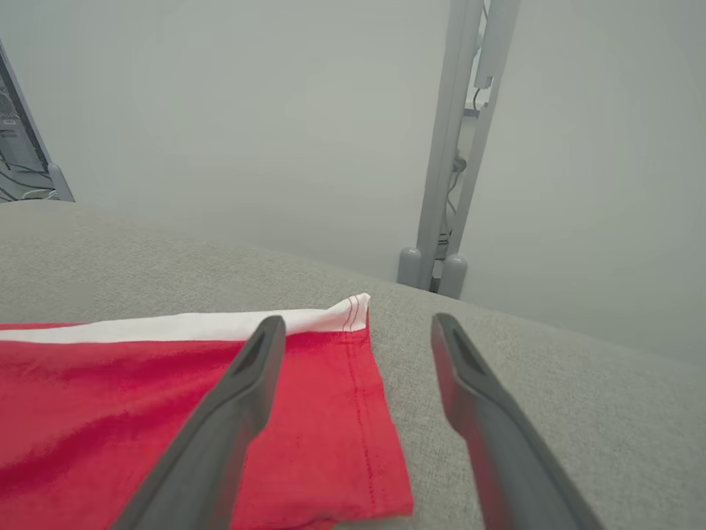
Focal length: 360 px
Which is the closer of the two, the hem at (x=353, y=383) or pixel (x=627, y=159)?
The hem at (x=353, y=383).
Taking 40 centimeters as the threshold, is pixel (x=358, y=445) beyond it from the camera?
Nope.
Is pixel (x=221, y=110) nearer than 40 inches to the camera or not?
Yep.
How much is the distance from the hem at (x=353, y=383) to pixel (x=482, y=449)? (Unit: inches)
About 6.2 inches.
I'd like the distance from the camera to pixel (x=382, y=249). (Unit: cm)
About 64.3 centimeters.
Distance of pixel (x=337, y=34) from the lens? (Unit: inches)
About 20.5 inches.
